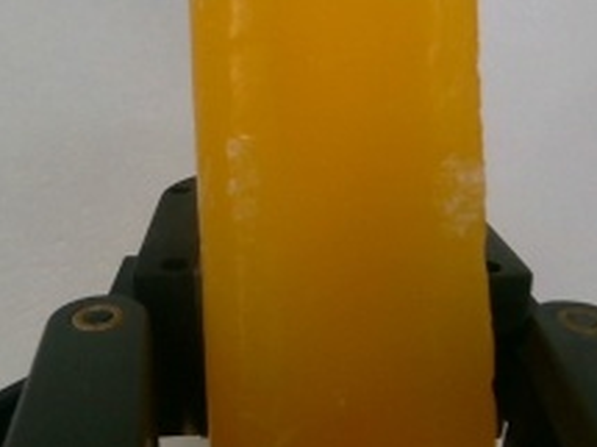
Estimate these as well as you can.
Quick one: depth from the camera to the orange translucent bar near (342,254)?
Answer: Approximately 73 mm.
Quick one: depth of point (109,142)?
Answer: Approximately 157 mm.
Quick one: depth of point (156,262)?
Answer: Approximately 85 mm.
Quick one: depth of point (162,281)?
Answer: Approximately 82 mm.
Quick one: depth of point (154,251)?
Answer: Approximately 88 mm.
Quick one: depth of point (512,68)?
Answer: Approximately 173 mm.
